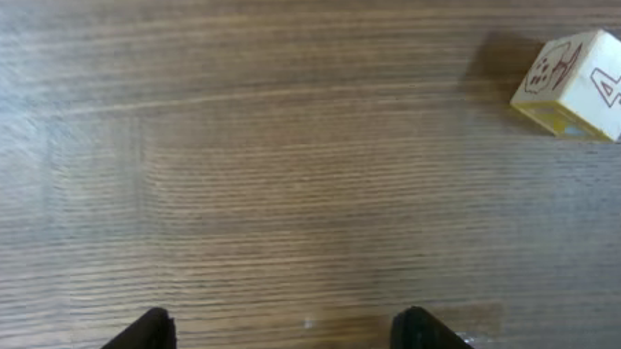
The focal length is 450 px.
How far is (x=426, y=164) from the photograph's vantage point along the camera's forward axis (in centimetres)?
19.1

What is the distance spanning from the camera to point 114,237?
0.179m

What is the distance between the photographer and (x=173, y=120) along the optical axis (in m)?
0.176

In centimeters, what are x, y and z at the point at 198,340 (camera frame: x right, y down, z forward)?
(-4.8, 7.1, 18.9)

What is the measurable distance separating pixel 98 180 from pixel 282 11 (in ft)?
0.328

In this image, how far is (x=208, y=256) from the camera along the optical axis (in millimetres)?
185

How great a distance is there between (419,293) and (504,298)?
0.132ft

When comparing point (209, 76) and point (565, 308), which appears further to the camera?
point (565, 308)

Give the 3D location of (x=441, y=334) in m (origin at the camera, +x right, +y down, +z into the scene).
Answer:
(0.023, 0.028, 0.079)

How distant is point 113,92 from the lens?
0.565 feet

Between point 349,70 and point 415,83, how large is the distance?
2.8cm

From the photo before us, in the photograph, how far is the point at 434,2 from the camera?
0.183m

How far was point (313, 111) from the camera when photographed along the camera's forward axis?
0.599 ft

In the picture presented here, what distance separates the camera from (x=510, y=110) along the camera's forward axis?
193 millimetres

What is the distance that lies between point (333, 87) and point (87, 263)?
0.124m

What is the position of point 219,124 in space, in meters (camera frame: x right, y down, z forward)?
(-0.037, -0.020, 0.179)

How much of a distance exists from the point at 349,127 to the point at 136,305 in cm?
11.6

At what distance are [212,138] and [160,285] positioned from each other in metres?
0.065

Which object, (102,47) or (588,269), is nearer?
(102,47)

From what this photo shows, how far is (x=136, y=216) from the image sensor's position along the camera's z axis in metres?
0.179
